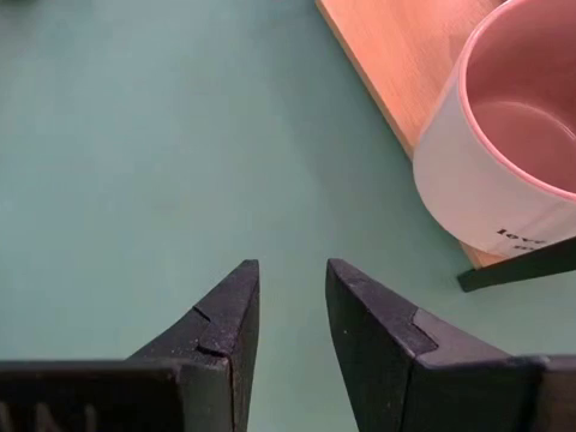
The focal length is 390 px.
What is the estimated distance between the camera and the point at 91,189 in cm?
32.2

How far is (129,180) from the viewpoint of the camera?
320 millimetres

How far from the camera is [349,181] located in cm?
29.9

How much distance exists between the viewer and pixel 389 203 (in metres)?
0.29

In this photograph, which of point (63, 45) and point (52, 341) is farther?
point (63, 45)

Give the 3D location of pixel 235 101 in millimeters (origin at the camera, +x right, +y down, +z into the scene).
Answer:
(-45, -97, 330)

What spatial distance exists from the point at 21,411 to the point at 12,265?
34.7cm

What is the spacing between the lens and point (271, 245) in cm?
29.1

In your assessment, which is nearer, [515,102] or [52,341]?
[515,102]

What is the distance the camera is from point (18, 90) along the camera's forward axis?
36.1cm

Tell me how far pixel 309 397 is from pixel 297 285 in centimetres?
7.5

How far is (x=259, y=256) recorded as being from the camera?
290mm

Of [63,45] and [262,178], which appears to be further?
[63,45]

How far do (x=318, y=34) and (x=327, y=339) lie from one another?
252 millimetres

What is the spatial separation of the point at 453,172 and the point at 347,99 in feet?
0.54

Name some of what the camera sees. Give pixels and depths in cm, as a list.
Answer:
- pink-inside mug (543,143): 22.5 cm

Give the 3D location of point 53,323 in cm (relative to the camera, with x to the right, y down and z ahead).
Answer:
(-18.3, 8.4, 29.2)

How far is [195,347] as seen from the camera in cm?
6.0
